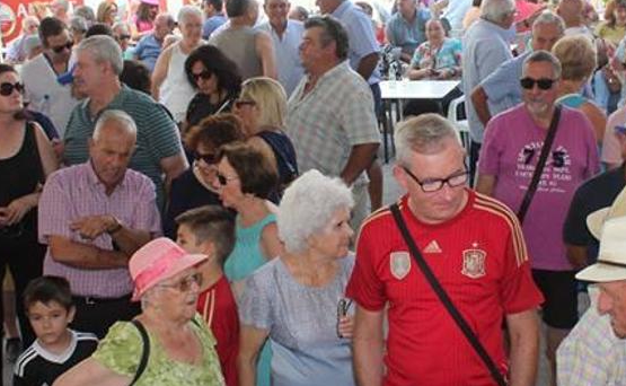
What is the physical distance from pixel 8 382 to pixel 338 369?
9.43ft

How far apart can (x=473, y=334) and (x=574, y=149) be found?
1824 mm

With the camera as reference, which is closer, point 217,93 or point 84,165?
point 84,165

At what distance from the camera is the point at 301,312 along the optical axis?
367cm

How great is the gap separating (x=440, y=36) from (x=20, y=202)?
607cm

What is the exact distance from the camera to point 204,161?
4473 millimetres

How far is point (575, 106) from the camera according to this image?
549cm

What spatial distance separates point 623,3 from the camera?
8629 millimetres

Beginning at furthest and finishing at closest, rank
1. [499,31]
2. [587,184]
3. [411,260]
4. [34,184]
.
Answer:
[499,31], [34,184], [587,184], [411,260]

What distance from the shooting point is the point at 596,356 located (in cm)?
304

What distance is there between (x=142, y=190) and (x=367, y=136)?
56.3 inches

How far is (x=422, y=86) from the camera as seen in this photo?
9530 millimetres

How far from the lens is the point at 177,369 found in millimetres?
3275

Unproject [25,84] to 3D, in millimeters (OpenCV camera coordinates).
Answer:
(-1776, -677, 7161)

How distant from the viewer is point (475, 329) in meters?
3.29

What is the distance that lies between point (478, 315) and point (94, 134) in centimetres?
196

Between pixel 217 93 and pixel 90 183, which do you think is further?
pixel 217 93

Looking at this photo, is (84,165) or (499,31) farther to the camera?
(499,31)

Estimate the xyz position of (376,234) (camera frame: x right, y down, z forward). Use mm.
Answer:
(183, 118, 3317)

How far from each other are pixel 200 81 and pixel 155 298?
2.76 meters

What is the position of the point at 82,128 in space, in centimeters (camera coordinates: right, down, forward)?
(-116, -33, 583)

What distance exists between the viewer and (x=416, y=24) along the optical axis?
11363 millimetres

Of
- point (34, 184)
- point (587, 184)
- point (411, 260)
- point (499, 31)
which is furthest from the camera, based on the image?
point (499, 31)
